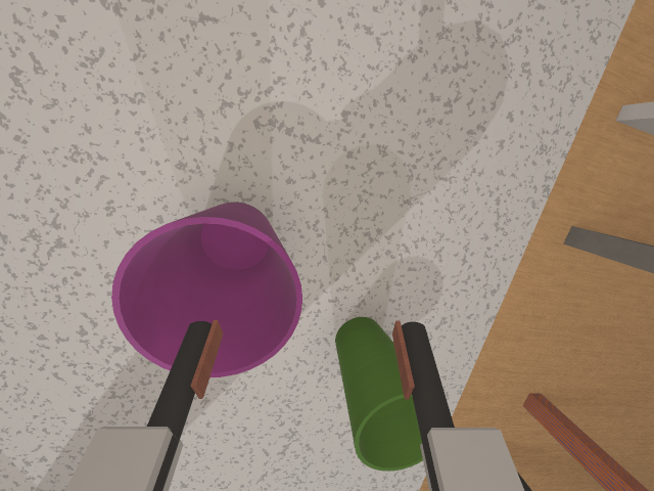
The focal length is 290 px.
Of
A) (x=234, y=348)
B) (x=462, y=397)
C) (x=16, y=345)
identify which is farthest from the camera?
(x=462, y=397)

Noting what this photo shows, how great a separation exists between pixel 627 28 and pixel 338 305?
5.879 feet

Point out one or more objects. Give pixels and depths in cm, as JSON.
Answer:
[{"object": "cup", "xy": [209, 287], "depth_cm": 21.3}]

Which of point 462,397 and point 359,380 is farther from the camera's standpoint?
point 462,397

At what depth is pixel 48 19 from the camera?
18.0 centimetres

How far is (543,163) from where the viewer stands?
0.276 m

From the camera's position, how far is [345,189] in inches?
9.78

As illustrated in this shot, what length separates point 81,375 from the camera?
256 millimetres

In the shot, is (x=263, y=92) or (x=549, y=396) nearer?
(x=263, y=92)

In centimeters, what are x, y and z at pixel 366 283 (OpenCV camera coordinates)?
(3.8, 3.7, 28.1)

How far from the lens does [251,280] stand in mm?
229

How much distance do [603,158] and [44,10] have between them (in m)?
1.906

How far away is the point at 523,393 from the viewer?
1.790 metres

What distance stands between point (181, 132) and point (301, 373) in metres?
0.244

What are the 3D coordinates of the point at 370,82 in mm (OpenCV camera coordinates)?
(33, -126, 226)

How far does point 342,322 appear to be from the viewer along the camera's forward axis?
0.290 m

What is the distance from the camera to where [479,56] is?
0.771ft

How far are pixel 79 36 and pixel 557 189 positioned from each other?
5.656ft
